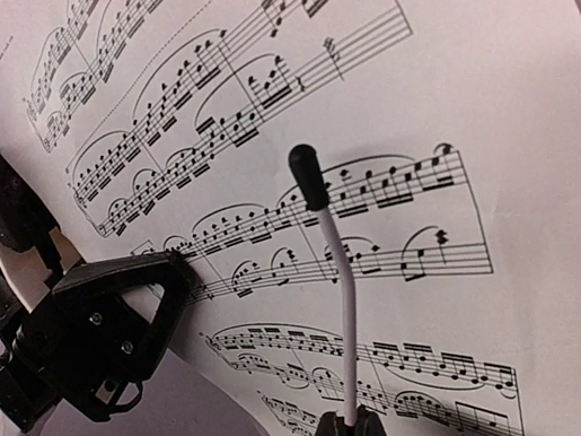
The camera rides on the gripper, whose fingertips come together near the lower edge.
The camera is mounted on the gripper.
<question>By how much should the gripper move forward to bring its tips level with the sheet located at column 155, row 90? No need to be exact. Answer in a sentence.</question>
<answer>That'd be 47 mm.</answer>
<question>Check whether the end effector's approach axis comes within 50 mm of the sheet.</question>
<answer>No</answer>
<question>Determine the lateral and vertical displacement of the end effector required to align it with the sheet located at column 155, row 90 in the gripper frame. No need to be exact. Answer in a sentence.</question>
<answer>Go 59 mm to the left and 82 mm up.</answer>
